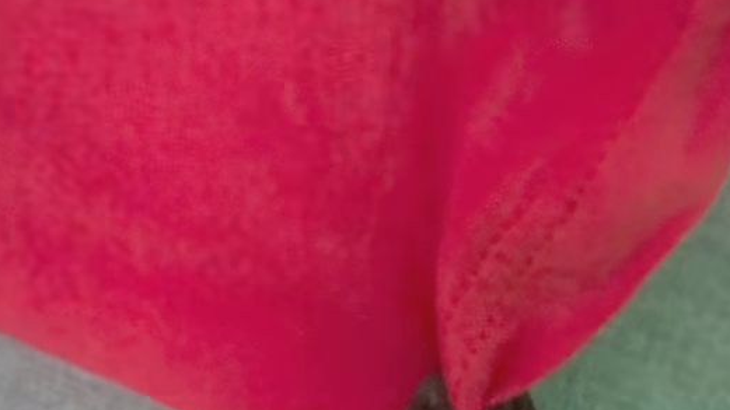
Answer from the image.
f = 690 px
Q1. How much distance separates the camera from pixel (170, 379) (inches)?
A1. 4.0 inches

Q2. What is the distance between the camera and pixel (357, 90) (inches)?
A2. 3.8 inches

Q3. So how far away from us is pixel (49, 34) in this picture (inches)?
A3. 4.2 inches

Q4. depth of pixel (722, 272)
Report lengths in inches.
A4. 3.7 inches

